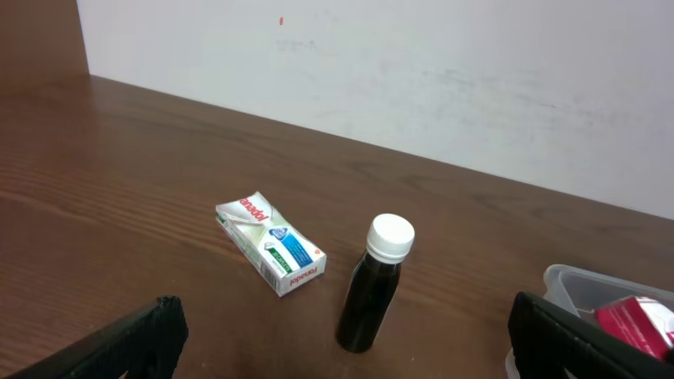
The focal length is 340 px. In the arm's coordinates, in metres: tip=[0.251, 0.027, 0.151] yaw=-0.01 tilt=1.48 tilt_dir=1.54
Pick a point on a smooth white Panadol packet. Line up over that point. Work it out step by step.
Smooth white Panadol packet: pixel (286, 258)
Where the gripper would land: below the picture
Error right in the picture: about -0.017 m
Error up in the picture: about 0.157 m
Picture right, in the arm's axes = (cos(yaw), sin(yaw)) = (cos(-0.01), sin(-0.01)) = (1.000, -0.010)
Picture up, in the arm's axes = (-sin(yaw), cos(yaw)) = (0.010, 1.000)
Move = error right * picture right + error up * picture up = -0.017 * (1.000, -0.010) + 0.157 * (0.010, 1.000) = (-0.015, 0.157) m
New position = tip + move = (0.251, 0.027) + (-0.015, 0.157) = (0.236, 0.184) m
Length of the move = sqrt((-0.015)^2 + 0.157^2) = 0.158 m
Already lined up (within 0.02 m)? 0.158 >= 0.02, so no
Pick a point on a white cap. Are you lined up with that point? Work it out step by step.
White cap: pixel (392, 231)
Where the gripper would land: below the picture
Error right in the picture: about 0.047 m
Error up in the picture: about 0.112 m
Picture right, in the arm's axes = (cos(yaw), sin(yaw)) = (cos(-0.01), sin(-0.01)) = (1.000, -0.010)
Picture up, in the arm's axes = (-sin(yaw), cos(yaw)) = (0.010, 1.000)
Move = error right * picture right + error up * picture up = 0.047 * (1.000, -0.010) + 0.112 * (0.010, 1.000) = (0.048, 0.112) m
New position = tip + move = (0.251, 0.027) + (0.048, 0.112) = (0.299, 0.139) m
Length of the move = sqrt(0.048^2 + 0.112^2) = 0.122 m
Lined up (within 0.02 m)? 0.122 >= 0.02, so no
